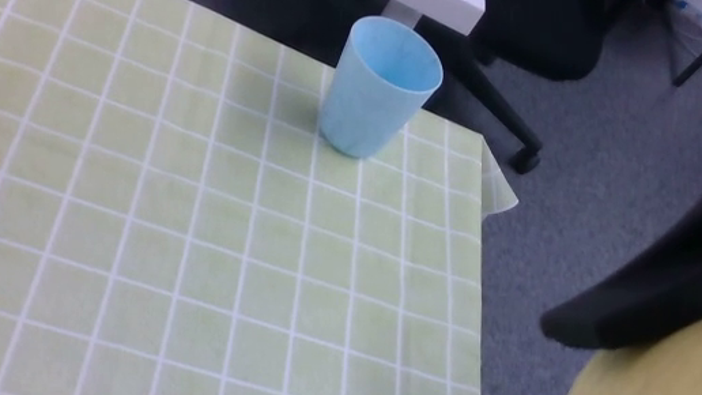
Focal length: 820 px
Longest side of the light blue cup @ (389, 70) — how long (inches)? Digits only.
4.5
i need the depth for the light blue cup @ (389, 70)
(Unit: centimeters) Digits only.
71.4
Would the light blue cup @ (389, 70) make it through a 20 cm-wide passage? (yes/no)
yes
